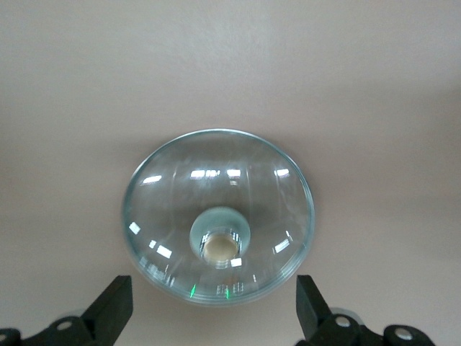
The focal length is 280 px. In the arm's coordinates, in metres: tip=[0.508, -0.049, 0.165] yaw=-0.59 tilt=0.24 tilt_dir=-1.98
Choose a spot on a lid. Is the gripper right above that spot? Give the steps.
Lid: pixel (217, 187)
Where the gripper would land: (217, 185)
Offset right in the picture ≈ -0.001 m
Offset up in the picture ≈ -0.002 m
Picture right, in the arm's axes = (cos(yaw), sin(yaw)) = (cos(-0.59), sin(-0.59)) = (0.831, -0.556)
Picture up, in the arm's axes = (-sin(yaw), cos(yaw)) = (0.556, 0.831)
Move = offset right * picture right + offset up * picture up = -0.001 * (0.831, -0.556) + (-0.002) * (0.556, 0.831) = (-0.002, -0.001) m
Target = tip + move = (0.508, -0.049) + (-0.002, -0.001) = (0.506, -0.050) m
Length of the move = sqrt((-0.002)^2 + (-0.001)^2) = 0.002 m
Lined up (within 0.02 m)? 0.002 < 0.02, so yes
